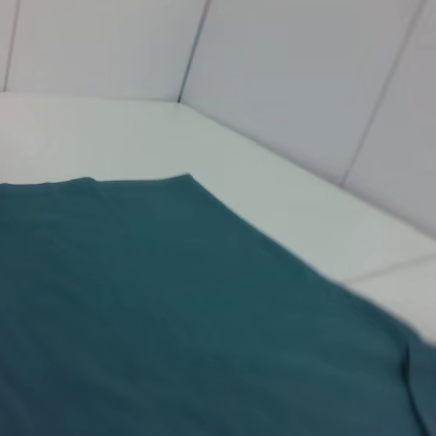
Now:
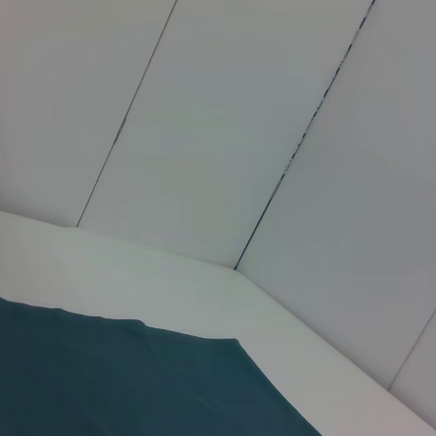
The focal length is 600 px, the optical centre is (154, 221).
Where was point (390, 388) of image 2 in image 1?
[343, 183]
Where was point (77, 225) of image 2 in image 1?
[5, 90]
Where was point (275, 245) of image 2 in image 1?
[214, 68]
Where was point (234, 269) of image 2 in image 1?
[178, 102]
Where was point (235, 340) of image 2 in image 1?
[189, 175]
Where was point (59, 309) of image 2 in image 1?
[4, 184]
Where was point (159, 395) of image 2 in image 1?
[121, 245]
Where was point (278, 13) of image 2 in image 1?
out of view
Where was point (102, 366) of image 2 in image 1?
[59, 230]
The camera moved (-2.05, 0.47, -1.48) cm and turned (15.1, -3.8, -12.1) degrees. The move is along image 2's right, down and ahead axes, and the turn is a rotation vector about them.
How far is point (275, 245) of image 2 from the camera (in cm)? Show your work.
In image 1: (214, 68)
Lens distortion: small
Corrected for the turn = (214, 68) rotated by (-15.1, 3.8, 12.1) degrees = (266, 247)
Shift in x = 266 − 275 = -9 px, too small to triangulate
Depth ≈ 117.4 cm
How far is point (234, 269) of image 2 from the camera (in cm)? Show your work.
In image 1: (178, 102)
Lens distortion: small
Corrected for the turn = (178, 102) rotated by (-15.1, 3.8, 12.1) degrees = (225, 272)
Shift in x = 225 − 234 = -9 px, too small to triangulate
Depth ≈ 123.6 cm
